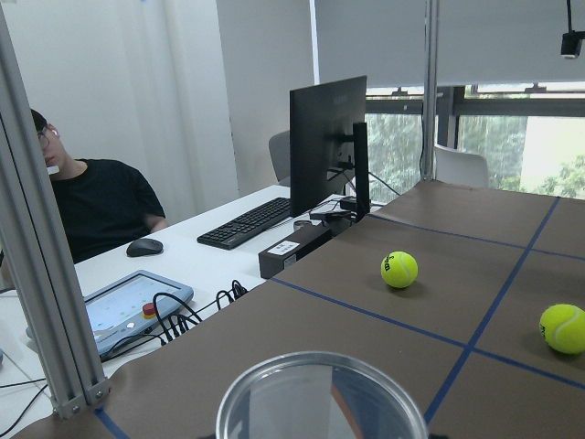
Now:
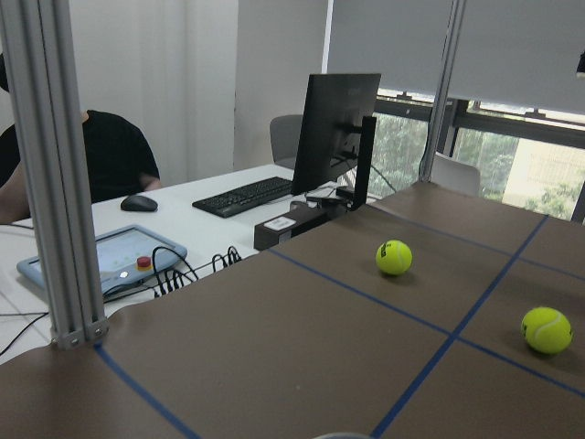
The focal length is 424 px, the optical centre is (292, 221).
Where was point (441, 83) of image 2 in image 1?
[428, 76]
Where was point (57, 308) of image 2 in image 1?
[52, 377]
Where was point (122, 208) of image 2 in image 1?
[128, 254]
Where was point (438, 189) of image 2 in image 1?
[441, 187]
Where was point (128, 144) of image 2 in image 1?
[128, 188]
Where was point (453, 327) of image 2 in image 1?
[468, 338]
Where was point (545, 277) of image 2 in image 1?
[562, 266]
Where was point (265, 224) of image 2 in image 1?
[269, 251]
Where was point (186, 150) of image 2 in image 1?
[191, 181]
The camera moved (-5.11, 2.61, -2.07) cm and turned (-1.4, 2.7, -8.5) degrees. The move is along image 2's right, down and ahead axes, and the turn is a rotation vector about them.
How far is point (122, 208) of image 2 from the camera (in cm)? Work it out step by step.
Match in image 1: (128, 254)
Lens distortion: small
With the camera's turn undone = (128, 254) rotated by (1.4, -2.7, 8.5) degrees = (102, 218)
Shift in x = 102 - 122 = -20 px
Pixels from centre = 102 - 292 = -190 px
Depth = (focal length · move right - pixels from centre · move ahead) / shift = (424 · (-5.11) - (-190) · (-2.07)) / (-20) = (-2166.64 - 393.3) / (-20) = -2559.94 / (-20) = 128.0 cm
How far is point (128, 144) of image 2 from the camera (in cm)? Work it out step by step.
Match in image 1: (128, 188)
Lens distortion: small
With the camera's turn undone = (128, 188) rotated by (1.4, -2.7, 8.5) degrees = (112, 151)
Shift in x = 112 - 128 = -16 px
Pixels from centre = 112 - 292 = -180 px
Depth = (focal length · move right - pixels from centre · move ahead) / shift = (424 · (-5.11) - (-180) · (-2.07)) / (-16) = (-2166.64 - 372.6) / (-16) = -2539.24 / (-16) = 158.7 cm
